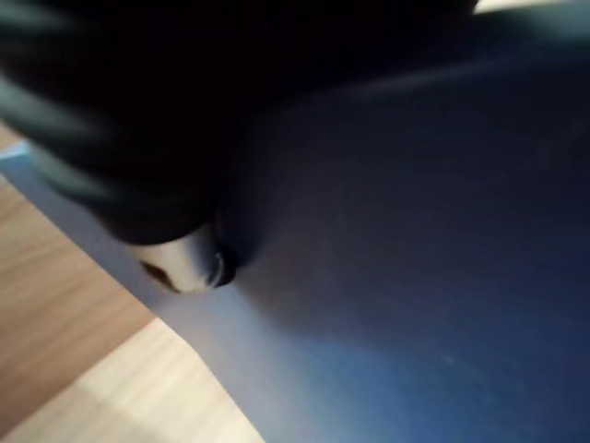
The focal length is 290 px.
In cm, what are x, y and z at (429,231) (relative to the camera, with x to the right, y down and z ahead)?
(3.0, -0.1, 6.0)

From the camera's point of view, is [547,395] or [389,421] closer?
[547,395]

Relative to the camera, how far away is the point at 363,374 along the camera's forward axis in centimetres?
10.7

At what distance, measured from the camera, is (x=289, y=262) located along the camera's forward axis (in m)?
0.088

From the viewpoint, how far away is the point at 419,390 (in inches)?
3.90

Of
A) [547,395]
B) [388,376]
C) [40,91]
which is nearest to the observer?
[40,91]

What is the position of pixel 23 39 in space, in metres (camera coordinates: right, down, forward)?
(-0.039, -0.030, 0.043)

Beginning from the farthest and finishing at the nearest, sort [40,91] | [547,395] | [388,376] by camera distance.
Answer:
[388,376]
[547,395]
[40,91]

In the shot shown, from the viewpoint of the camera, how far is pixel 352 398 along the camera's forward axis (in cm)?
12.3

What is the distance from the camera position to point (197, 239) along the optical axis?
0.275 feet

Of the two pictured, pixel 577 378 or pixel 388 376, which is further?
pixel 388 376

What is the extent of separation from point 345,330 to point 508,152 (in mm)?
68

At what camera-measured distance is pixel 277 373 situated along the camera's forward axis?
5.72 inches

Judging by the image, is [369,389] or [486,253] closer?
[486,253]

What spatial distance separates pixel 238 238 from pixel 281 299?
2.8cm

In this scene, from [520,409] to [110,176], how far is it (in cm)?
12.2

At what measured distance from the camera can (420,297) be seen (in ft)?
0.236

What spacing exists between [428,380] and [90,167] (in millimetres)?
110

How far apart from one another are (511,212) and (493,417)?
0.080 metres

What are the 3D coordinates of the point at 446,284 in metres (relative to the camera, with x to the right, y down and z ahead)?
(0.037, 0.011, 0.066)

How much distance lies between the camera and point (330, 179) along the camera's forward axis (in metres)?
0.063

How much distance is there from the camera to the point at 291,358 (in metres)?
0.127

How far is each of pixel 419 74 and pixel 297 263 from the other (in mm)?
55
